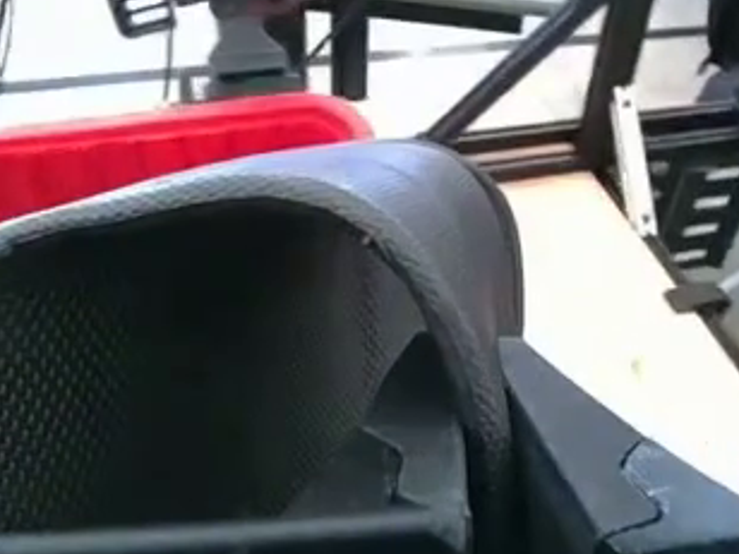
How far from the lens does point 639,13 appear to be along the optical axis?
74.4 cm

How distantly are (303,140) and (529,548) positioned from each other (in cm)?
51.2

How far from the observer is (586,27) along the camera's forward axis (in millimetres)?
756

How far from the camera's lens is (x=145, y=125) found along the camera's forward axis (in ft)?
1.789

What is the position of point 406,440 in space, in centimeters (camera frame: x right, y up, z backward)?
(0.4, -1.5, -7.4)

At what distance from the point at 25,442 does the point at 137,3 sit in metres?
0.388

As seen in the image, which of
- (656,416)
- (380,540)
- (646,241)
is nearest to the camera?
(380,540)

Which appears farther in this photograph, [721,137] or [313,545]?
[721,137]

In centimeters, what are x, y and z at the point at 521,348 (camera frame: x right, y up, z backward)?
(2.0, -0.9, -10.1)

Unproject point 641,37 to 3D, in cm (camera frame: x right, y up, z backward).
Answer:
(27.9, 24.5, -76.5)

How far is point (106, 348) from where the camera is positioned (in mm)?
131

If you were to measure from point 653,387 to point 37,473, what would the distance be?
0.605 meters

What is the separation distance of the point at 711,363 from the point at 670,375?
0.136ft

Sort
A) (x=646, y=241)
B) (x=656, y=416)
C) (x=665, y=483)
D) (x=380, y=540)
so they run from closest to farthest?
(x=380, y=540)
(x=665, y=483)
(x=656, y=416)
(x=646, y=241)

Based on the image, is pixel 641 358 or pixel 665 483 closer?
pixel 665 483

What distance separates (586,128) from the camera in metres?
0.851

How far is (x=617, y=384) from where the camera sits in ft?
2.153

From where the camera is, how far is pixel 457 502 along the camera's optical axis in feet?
0.206

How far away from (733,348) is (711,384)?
0.054 m

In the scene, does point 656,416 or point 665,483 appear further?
point 656,416

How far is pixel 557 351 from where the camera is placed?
686 mm

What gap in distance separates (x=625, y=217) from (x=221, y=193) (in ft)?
2.599

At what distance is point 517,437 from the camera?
0.274 feet
